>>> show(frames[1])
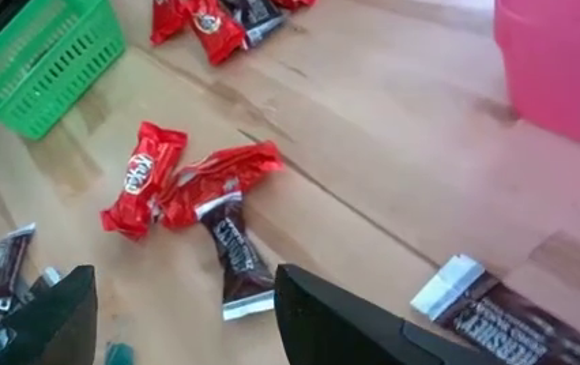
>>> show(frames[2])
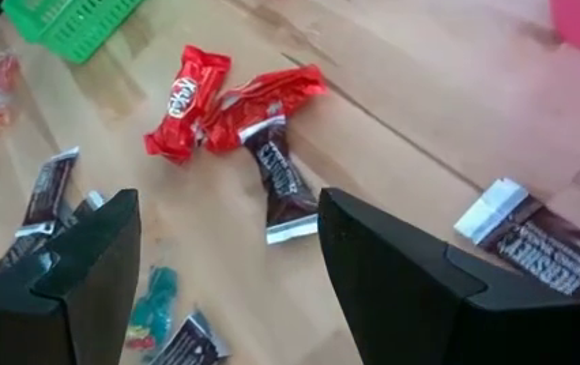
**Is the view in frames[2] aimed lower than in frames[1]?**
yes

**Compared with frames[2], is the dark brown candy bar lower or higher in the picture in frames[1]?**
lower

